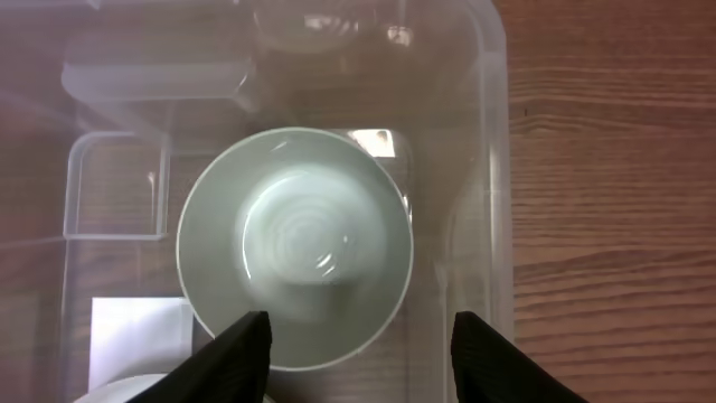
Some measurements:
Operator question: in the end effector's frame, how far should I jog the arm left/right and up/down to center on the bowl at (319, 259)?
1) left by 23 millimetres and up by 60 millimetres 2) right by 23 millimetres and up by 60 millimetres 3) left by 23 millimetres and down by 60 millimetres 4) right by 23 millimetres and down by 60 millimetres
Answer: 3
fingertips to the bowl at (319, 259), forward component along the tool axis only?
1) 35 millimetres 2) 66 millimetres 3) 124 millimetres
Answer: 3
